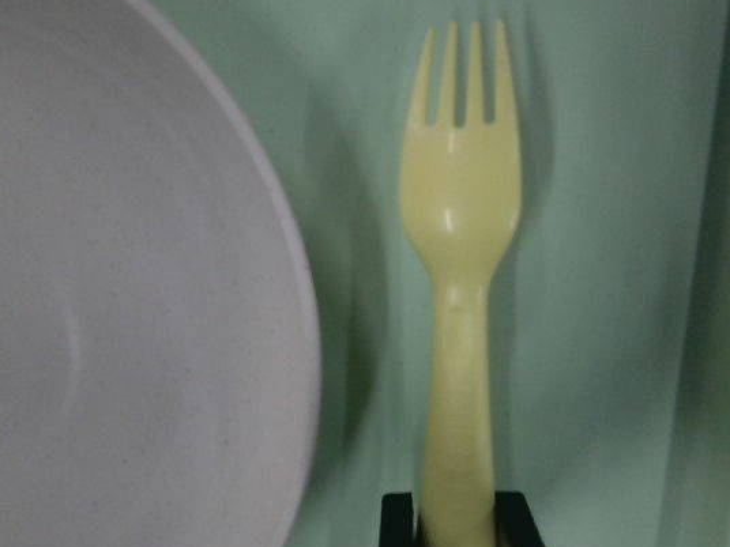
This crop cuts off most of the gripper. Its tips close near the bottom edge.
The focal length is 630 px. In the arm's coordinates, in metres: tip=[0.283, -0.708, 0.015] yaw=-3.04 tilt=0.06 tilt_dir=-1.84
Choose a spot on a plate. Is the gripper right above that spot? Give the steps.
Plate: at (145, 321)
Spot straight below the gripper: (453, 534)
Gap right in the picture ≈ -0.077 m
Gap up in the picture ≈ 0.056 m
Picture right, in the arm's axes = (cos(yaw), sin(yaw)) = (cos(-3.04), sin(-3.04)) = (-0.995, -0.101)
Picture up, in the arm's axes = (-sin(yaw), cos(yaw)) = (0.101, -0.995)
Move = gap right × picture right + gap up × picture up = -0.077 × (-0.995, -0.101) + 0.056 × (0.101, -0.995) = (0.082, -0.048) m
New position = tip + move = (0.283, -0.708) + (0.082, -0.048) = (0.365, -0.756) m
Distance to move = √(0.082² + (-0.048)²) = 0.095 m
Lined up (within 0.02 m)? 0.095 ≥ 0.02, so no
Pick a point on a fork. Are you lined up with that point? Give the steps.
Fork: at (459, 169)
Spot straight below the gripper: (453, 534)
Gap right in the picture ≈ 0.002 m
Gap up in the picture ≈ 0.090 m
Picture right, in the arm's axes = (cos(yaw), sin(yaw)) = (cos(-3.04), sin(-3.04)) = (-0.995, -0.101)
Picture up, in the arm's axes = (-sin(yaw), cos(yaw)) = (0.101, -0.995)
Move = gap right × picture right + gap up × picture up = 0.002 × (-0.995, -0.101) + 0.090 × (0.101, -0.995) = (0.007, -0.090) m
New position = tip + move = (0.283, -0.708) + (0.007, -0.090) = (0.290, -0.798) m
Distance to move = √(0.007² + (-0.090)²) = 0.090 m
Lined up (within 0.02 m)? 0.090 ≥ 0.02, so no
